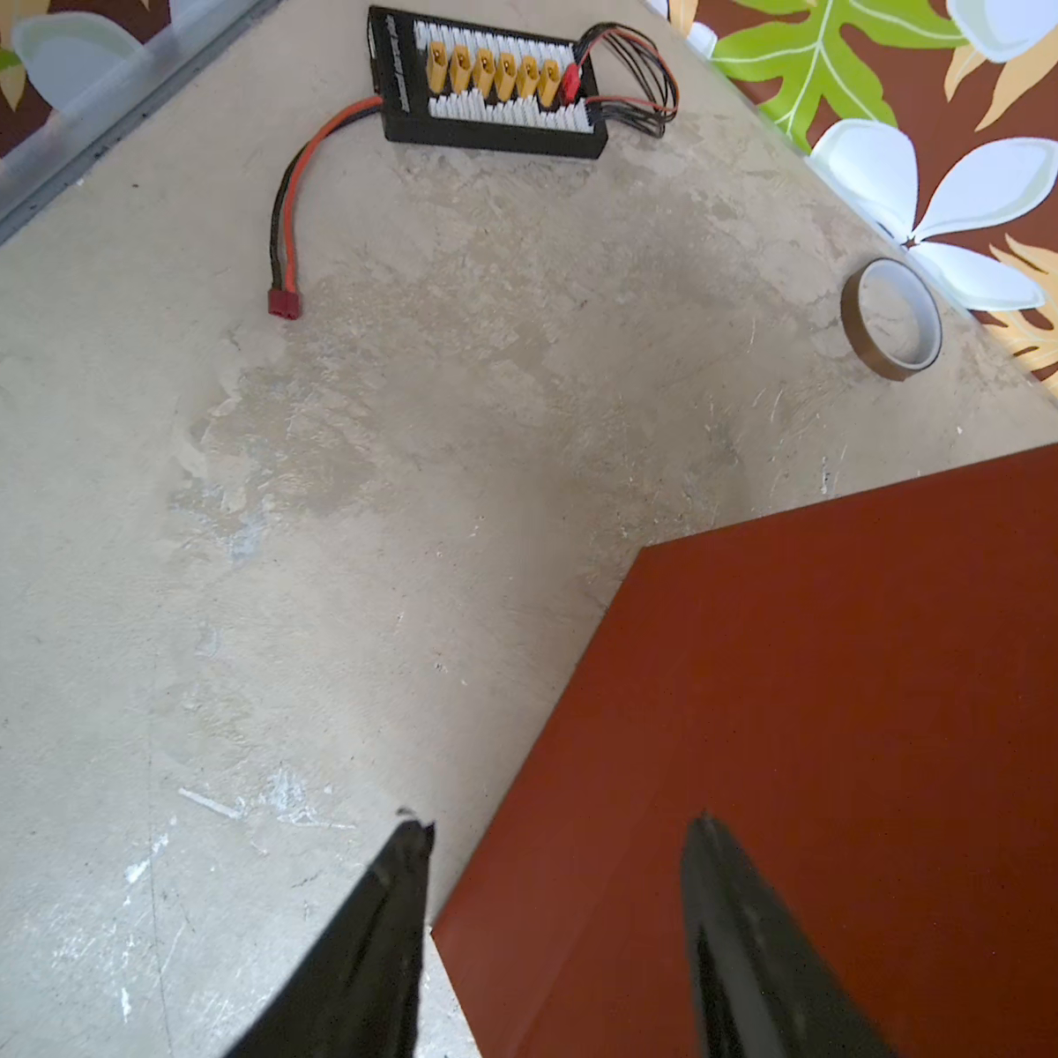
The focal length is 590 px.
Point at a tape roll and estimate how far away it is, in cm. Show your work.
Location: (882, 284)
Edges: (862, 267), (919, 371)
Span in the image = sqrt((919 - 862)^2 + (371 - 267)^2) = 119 px
Physical span ≈ 8.8 cm
Distance = focal length * physical span / span in the image = 590 * 8.8 / 119 = 43.6 cm
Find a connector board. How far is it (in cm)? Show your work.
Location: (477, 85)
Edges: (373, 72), (596, 93)
Span in the image = sqrt((596 - 373)^2 + (93 - 72)^2) = 224 px
Physical span ≈ 13.7 cm
Distance = focal length * physical span / span in the image = 590 * 13.7 / 224 = 36.1 cm
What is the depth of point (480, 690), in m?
0.301
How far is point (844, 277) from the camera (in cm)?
45.7
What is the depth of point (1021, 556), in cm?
14.1
